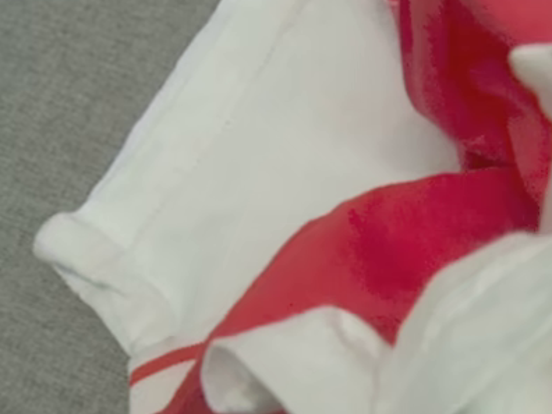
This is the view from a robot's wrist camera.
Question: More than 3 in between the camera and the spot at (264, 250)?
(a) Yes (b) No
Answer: a

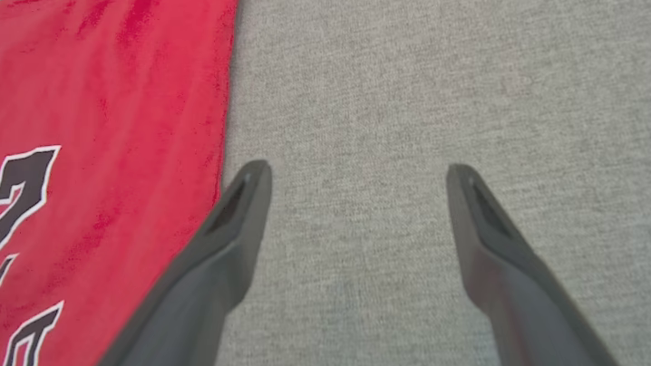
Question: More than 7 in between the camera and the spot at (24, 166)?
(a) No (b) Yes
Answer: b

